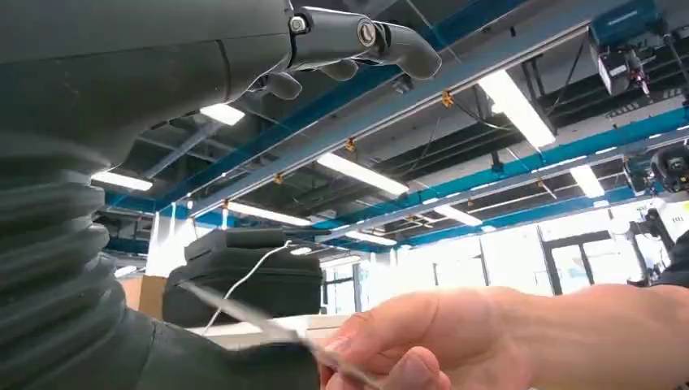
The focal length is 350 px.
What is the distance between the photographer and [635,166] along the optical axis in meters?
3.557

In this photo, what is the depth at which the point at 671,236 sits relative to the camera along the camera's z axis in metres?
1.522

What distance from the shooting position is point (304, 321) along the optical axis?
0.422m

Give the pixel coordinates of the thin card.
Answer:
(268, 329)
